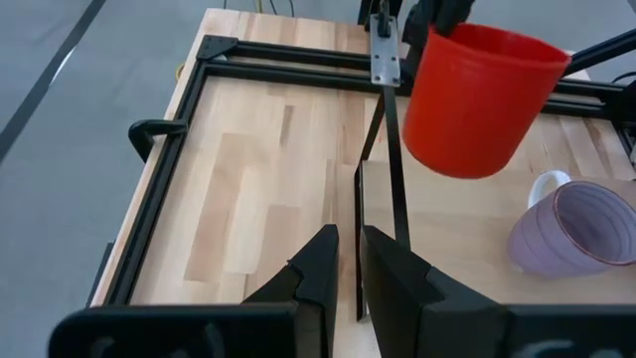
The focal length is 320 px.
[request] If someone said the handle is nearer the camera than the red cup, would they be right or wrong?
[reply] Wrong.
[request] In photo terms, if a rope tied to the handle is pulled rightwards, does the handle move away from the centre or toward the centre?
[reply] Away from the centre.
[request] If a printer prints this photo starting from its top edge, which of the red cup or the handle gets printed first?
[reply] The red cup.
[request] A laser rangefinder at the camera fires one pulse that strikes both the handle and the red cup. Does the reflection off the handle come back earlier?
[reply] No.
